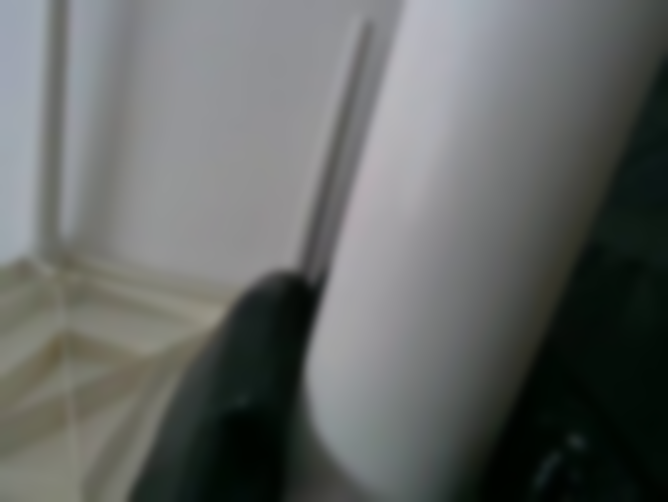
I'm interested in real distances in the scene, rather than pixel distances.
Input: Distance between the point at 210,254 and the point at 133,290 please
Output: 10.4 cm
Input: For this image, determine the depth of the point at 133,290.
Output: 52.3 cm
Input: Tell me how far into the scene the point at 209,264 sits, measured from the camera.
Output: 52.7 cm
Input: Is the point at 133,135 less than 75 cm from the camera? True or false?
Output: true
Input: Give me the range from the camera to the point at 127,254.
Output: 52.0 cm
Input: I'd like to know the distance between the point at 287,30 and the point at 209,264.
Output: 28.5 cm
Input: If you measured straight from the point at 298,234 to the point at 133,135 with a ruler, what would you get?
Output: 21.9 cm
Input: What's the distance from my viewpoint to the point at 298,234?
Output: 50.8 cm
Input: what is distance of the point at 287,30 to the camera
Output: 45.5 cm
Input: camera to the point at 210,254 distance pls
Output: 52.5 cm
